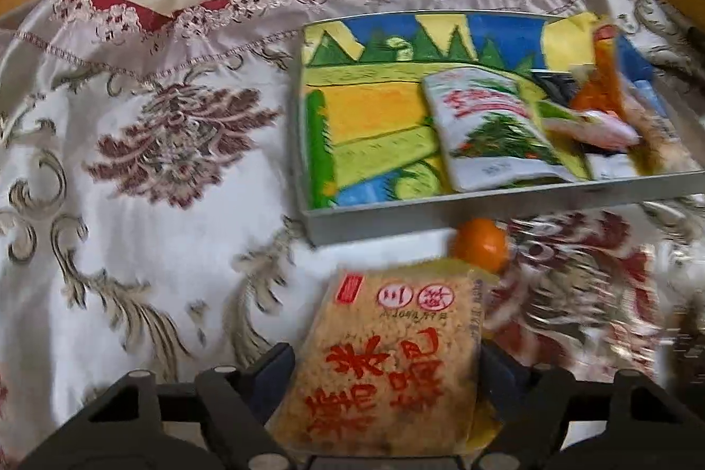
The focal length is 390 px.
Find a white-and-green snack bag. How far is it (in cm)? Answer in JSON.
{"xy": [491, 125], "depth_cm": 25.9}
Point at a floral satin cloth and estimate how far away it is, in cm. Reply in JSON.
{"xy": [143, 206], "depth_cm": 23.5}
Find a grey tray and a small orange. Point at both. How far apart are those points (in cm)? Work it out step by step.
Grey tray: at (434, 215), depth ≈ 22.7 cm
Small orange: at (479, 243), depth ≈ 21.6 cm
Difference in the image plane ≈ 2.9 cm
Depth difference = 22.7 − 21.6 = 1.1 cm
Distance = √(difference in the image plane² + depth difference²) = √(2.9² + 1.1²) = 3.1 cm
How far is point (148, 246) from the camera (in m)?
0.214
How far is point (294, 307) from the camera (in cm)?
20.5
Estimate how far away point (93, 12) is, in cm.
24.4
